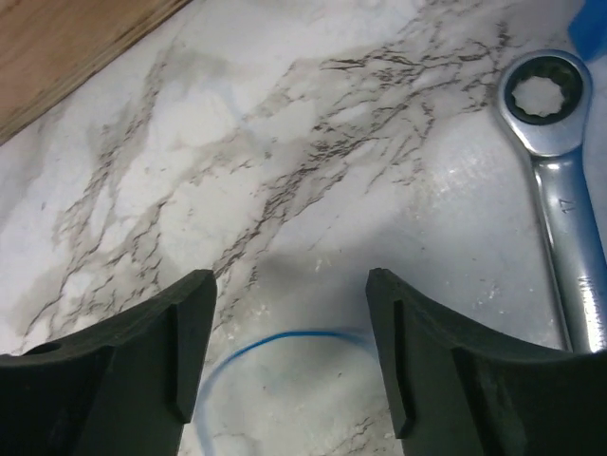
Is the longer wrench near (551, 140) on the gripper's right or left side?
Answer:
right
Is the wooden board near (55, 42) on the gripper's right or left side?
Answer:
left
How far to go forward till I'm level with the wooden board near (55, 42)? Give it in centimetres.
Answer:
about 13.4 centimetres
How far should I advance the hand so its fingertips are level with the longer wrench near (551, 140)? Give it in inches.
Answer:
about 1.3 inches
